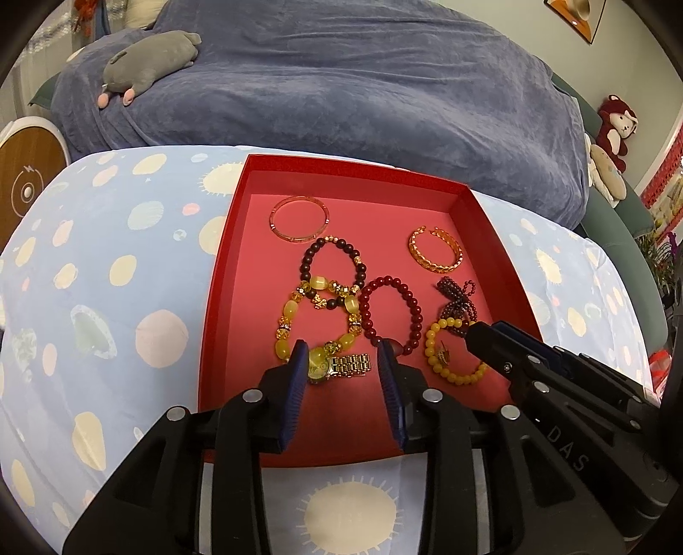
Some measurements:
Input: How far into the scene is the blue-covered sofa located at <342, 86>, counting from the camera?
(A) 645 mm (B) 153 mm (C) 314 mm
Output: A
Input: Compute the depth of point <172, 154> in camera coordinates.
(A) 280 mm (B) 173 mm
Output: A
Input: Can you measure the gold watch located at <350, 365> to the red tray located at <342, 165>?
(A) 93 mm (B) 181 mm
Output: B
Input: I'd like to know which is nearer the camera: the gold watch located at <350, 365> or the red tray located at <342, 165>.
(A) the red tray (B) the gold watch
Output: B
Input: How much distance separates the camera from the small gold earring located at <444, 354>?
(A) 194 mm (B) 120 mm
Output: A
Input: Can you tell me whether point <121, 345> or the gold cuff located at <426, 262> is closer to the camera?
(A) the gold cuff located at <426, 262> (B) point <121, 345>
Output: B
